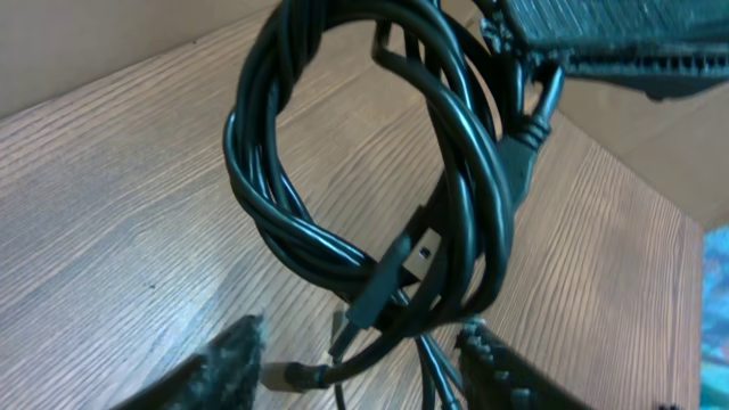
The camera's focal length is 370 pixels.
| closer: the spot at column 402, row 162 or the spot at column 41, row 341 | the spot at column 41, row 341 |
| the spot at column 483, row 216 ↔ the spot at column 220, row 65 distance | 18.6 inches |
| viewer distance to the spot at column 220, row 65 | 18.4 inches |
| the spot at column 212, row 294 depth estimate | 13.3 inches |
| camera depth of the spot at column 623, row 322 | 19.6 inches |
